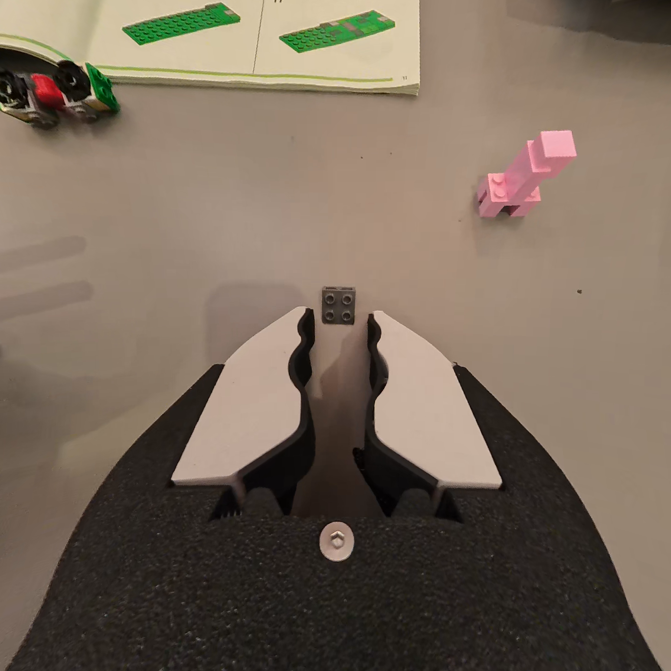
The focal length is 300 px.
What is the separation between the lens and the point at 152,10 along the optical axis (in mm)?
186

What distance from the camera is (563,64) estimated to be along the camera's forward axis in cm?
17.6

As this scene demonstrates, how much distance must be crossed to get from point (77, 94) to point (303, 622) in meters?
0.239

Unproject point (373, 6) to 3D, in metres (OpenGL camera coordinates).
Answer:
(0.024, 0.205, -0.185)

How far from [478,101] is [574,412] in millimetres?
177

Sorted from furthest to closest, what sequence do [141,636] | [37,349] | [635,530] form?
[37,349] → [635,530] → [141,636]

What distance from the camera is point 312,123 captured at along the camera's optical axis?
0.171 metres

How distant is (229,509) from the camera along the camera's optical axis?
0.062m

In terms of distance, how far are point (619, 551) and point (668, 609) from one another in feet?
0.085

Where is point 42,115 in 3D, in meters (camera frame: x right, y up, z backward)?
(-0.159, 0.119, -0.164)

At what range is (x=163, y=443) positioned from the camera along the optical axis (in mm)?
70

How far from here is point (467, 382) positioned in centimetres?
8.7

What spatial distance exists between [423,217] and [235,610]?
16.5 cm

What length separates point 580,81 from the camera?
17.3cm

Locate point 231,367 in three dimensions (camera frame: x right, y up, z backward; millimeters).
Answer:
(-32, -10, -93)

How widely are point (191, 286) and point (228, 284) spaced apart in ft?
0.061

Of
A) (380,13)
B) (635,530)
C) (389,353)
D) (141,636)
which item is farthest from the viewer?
(380,13)

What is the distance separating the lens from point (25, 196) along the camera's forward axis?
0.164 metres

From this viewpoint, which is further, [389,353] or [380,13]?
[380,13]

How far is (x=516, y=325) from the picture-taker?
0.145 m

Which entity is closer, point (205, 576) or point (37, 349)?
point (205, 576)

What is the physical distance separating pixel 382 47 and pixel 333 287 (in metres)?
0.154

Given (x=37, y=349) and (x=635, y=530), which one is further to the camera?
(x=37, y=349)
